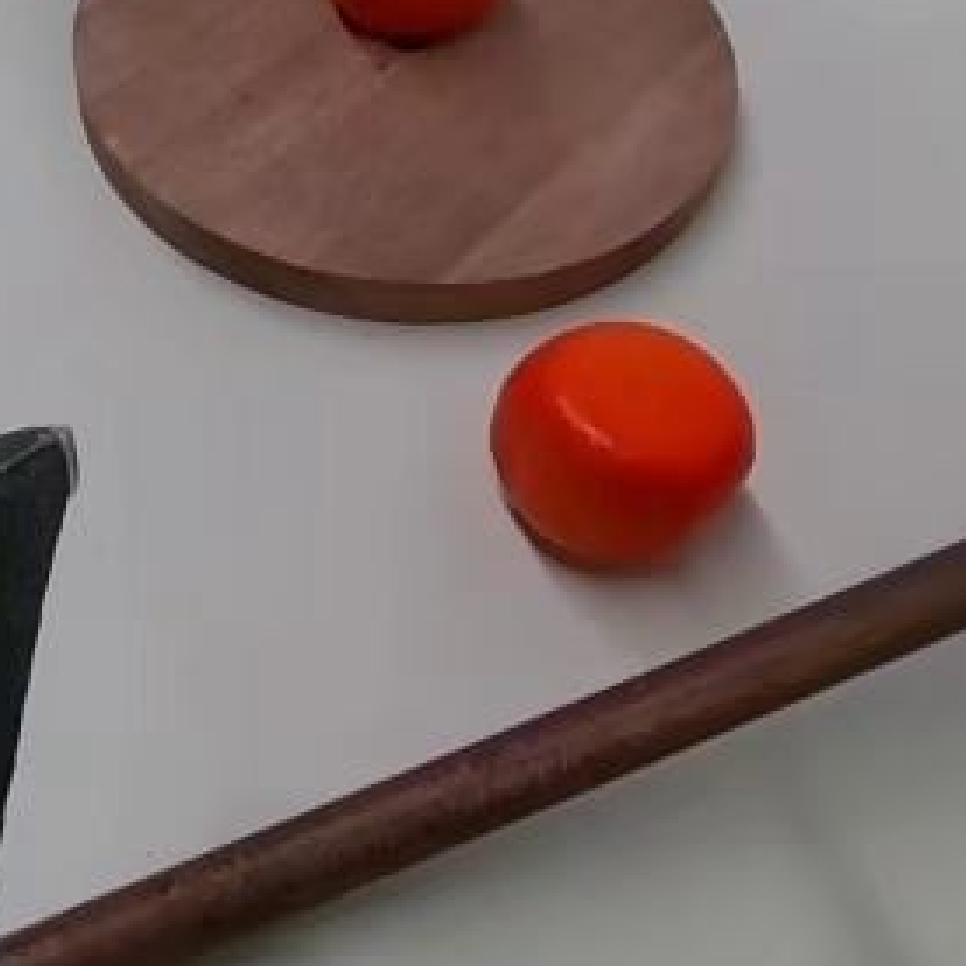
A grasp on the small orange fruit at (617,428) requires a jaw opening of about 4 cm.
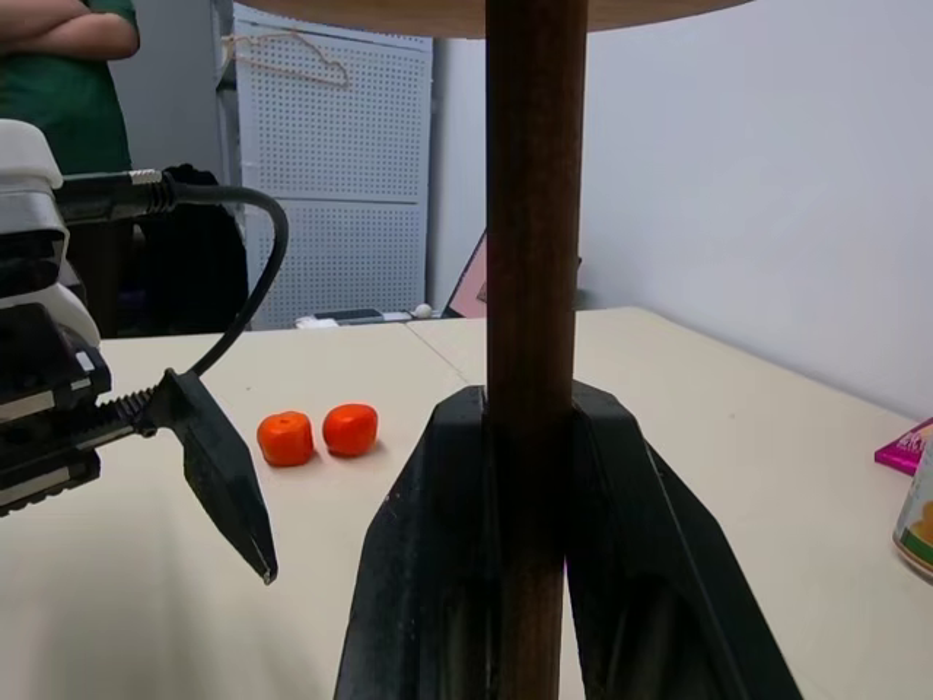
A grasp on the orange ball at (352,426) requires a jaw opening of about 4 cm.
